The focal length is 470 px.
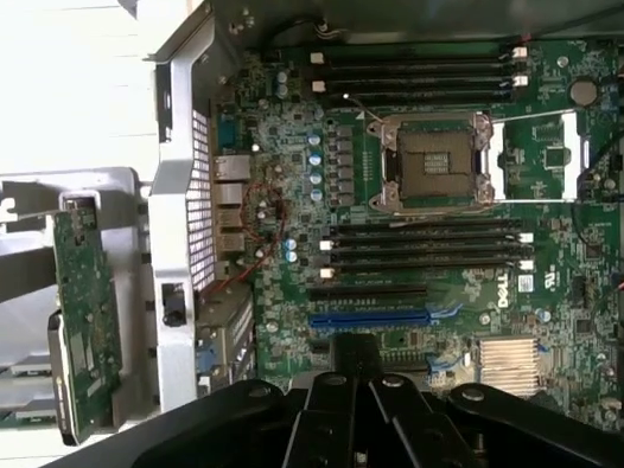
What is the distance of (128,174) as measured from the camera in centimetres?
37.6

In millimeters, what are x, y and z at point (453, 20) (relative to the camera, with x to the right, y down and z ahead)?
(96, -145, 310)

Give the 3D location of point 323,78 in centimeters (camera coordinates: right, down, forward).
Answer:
(0.8, -11.6, 34.5)

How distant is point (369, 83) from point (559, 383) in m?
0.278

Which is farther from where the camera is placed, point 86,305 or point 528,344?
point 528,344

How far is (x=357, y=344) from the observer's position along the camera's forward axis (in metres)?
0.146

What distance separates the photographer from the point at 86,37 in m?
0.377

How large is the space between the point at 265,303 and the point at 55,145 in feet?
0.710

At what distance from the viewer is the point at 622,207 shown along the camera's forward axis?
13.94 inches

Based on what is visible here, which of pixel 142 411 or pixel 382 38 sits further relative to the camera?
pixel 142 411

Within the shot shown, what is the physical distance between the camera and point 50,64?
0.378 metres

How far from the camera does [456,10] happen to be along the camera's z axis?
0.949ft

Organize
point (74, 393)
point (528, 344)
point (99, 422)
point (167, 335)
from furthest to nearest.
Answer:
1. point (528, 344)
2. point (99, 422)
3. point (74, 393)
4. point (167, 335)

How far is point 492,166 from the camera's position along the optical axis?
0.348 meters

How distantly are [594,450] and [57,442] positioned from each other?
43.0 cm

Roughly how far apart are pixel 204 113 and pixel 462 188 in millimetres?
197

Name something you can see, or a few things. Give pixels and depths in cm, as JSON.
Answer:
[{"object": "green expansion card", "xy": [87, 300], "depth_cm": 32.6}, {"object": "processor socket", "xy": [437, 162], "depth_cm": 35.4}, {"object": "green motherboard", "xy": [555, 275], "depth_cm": 36.0}]

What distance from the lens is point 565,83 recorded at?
34.9 cm
